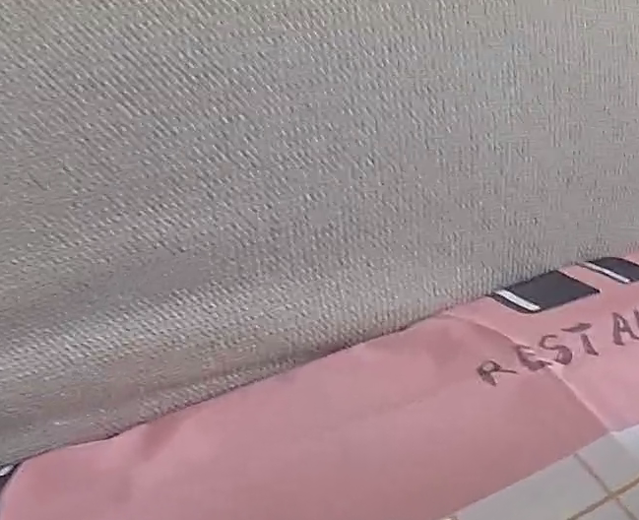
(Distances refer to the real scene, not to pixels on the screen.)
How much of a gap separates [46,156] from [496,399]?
18.1 cm

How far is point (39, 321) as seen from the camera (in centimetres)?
26.0

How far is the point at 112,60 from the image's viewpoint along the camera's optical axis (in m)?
0.250

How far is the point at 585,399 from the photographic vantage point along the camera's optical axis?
0.244 metres

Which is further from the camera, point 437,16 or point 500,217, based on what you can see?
point 500,217

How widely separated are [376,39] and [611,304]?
151 millimetres

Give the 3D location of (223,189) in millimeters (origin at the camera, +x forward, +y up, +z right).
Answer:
(275, 27, -36)

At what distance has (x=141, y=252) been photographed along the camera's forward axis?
0.883ft

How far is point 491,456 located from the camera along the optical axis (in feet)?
0.746

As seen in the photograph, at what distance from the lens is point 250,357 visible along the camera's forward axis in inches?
11.72

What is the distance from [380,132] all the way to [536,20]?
3.60 inches

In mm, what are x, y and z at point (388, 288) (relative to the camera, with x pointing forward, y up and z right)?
(317, -12, 30)

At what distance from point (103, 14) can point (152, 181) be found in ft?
0.213

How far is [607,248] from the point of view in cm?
36.3

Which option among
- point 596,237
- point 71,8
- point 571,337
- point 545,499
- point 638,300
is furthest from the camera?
point 596,237

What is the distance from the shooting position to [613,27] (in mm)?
325

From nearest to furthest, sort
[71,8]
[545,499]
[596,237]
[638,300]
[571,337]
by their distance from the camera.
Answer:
[545,499] → [71,8] → [571,337] → [638,300] → [596,237]

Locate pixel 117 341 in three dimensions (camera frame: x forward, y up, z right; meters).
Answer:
(0.274, -0.028, -0.078)

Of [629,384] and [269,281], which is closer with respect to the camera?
[629,384]

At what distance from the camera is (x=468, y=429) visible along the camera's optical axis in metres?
0.237

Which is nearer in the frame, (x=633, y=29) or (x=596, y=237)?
(x=633, y=29)

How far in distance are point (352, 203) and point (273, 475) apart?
11.6 cm

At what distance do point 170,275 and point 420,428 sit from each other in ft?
0.362
